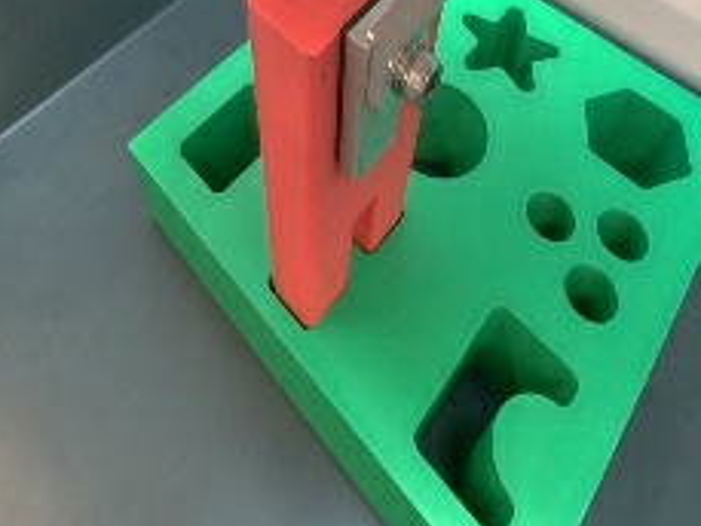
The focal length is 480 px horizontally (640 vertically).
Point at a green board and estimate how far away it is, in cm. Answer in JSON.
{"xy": [479, 374], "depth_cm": 23.9}
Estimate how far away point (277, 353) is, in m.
0.21
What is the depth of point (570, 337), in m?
0.19
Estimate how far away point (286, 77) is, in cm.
12.0
